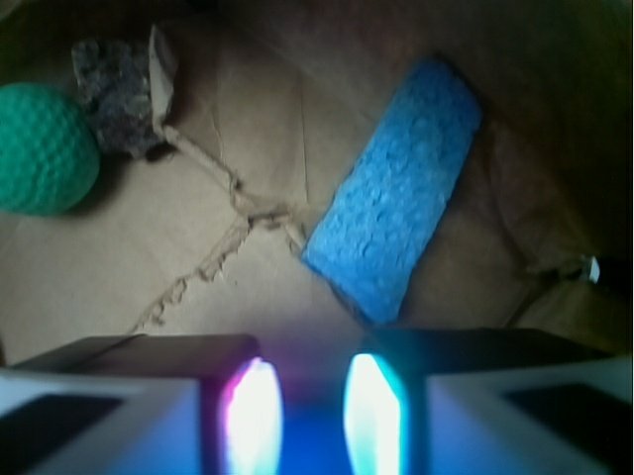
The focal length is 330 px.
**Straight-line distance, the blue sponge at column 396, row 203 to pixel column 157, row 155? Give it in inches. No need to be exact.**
3 inches

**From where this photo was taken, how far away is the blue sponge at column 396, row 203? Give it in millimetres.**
93 millimetres

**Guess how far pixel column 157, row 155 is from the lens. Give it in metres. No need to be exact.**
0.12 metres

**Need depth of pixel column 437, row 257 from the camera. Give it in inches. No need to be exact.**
4 inches

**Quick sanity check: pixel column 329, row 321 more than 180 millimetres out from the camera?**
Nope

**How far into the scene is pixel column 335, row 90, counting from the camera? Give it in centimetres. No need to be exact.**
12 centimetres

